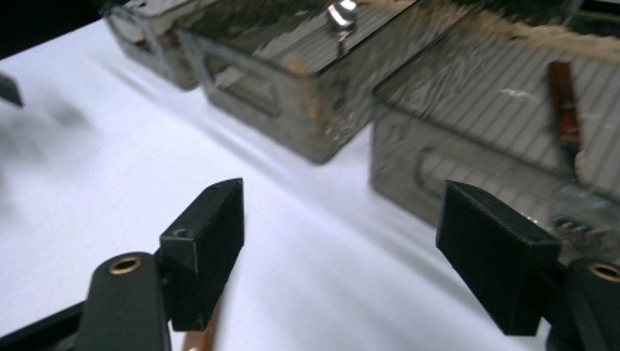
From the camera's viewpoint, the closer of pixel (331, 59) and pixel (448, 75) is pixel (448, 75).
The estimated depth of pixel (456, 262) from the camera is 3.6 inches.
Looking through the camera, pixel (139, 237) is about 8.5 inches away.
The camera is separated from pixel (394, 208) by 8.1 inches.
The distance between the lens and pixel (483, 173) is 5.5 inches.
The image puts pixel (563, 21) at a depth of 11.3 inches.
